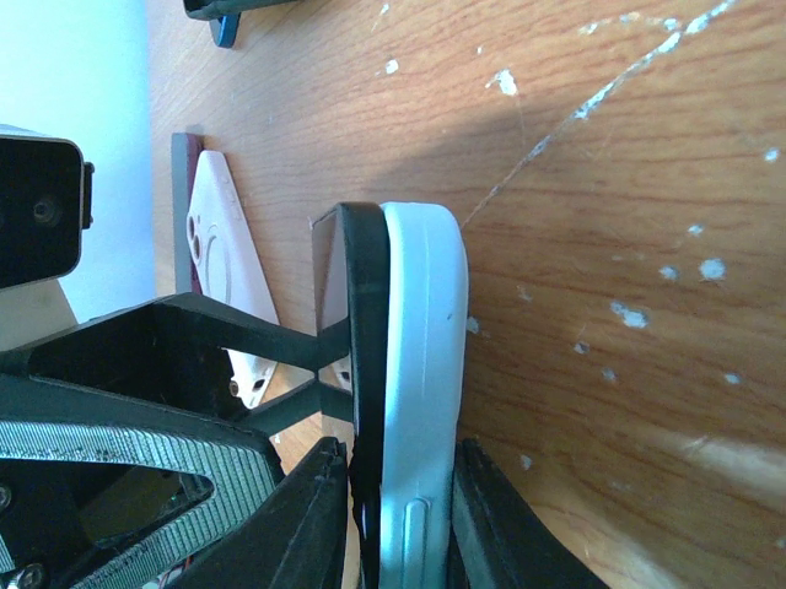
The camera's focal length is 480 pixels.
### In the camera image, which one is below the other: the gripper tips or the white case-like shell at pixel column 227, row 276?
the gripper tips

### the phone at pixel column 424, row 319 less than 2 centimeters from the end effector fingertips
nope

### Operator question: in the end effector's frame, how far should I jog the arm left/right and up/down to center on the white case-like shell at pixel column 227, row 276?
left by 9.2 centimeters and down by 3.9 centimeters

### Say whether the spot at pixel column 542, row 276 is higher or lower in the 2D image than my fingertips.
higher

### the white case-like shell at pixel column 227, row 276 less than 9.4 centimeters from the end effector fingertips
nope

